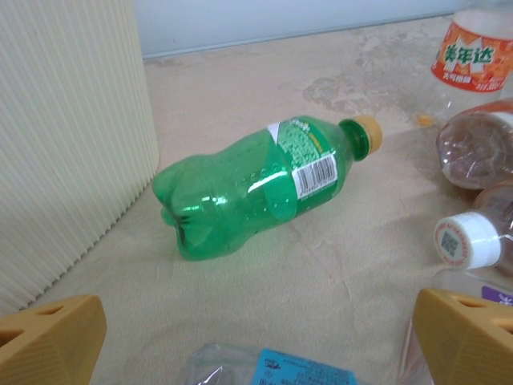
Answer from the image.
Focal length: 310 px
(1) Along the line the hand is pointing, how far ahead of the fingertips does the green bottle @ 256,188 lie? [millimeters]
Solution: 87 millimeters
